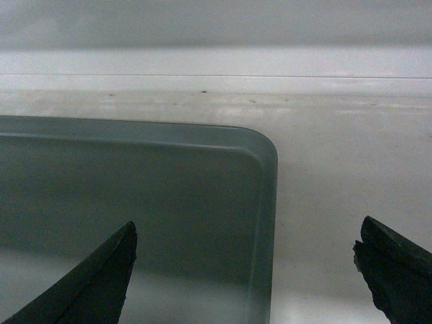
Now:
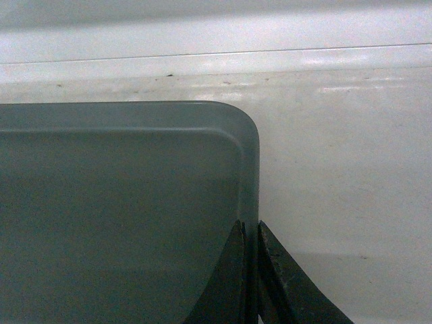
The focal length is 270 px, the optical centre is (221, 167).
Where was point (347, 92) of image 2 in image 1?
[355, 115]
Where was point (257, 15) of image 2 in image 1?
[281, 46]
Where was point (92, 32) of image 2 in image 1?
[142, 53]
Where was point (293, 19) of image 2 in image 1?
[311, 51]
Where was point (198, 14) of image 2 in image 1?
[231, 43]
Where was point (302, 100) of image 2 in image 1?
[315, 120]
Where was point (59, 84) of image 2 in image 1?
[110, 94]
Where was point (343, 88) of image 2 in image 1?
[352, 112]
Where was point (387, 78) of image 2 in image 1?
[390, 105]
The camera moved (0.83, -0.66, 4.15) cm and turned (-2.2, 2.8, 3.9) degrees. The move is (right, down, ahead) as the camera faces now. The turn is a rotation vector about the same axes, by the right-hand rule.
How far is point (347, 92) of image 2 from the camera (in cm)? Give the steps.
Same point in image 1: (355, 115)
Lens distortion: small
With the camera's turn undone = (355, 115) rotated by (2.2, -2.8, -3.9) degrees = (336, 97)
Disparity in x = 336 - 347 = -11 px
Pixels from centre = 336 - 221 = 115 px
Depth = (focal length × move right - pixels from centre × move ahead) / disparity = (270 × 0.83 - 115 × 4.15) / (-11) = (224.1 - 477.25) / (-11) = -253.15 / (-11) = 23.0 cm
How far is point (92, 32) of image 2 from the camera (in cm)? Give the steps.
Same point in image 1: (142, 53)
Lens distortion: small
With the camera's turn undone = (142, 53) rotated by (2.2, -2.8, -3.9) degrees = (118, 45)
Disparity in x = 118 - 92 = 26 px
Pixels from centre = 118 - 221 = -103 px
Depth = (focal length × move right - pixels from centre × move ahead) / disparity = (270 × 0.83 - (-103) × 4.15) / 26 = (224.1 - (-427.45)) / 26 = 651.55 / 26 = 25.1 cm
